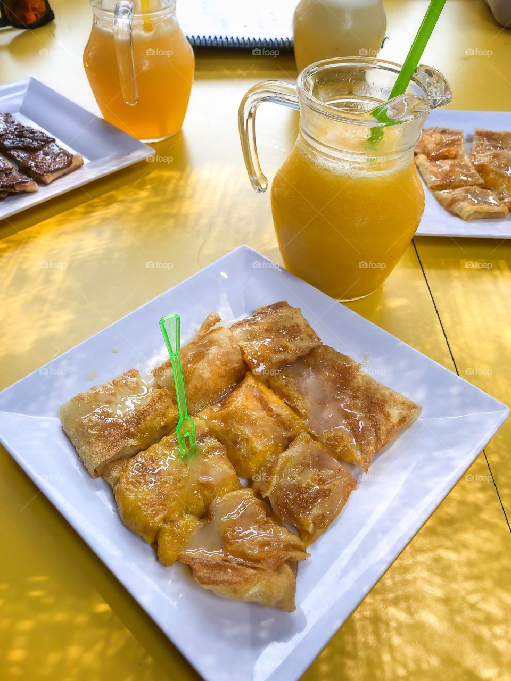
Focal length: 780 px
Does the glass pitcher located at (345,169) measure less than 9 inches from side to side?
Yes
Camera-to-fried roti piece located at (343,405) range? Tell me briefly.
19.3 inches or so.
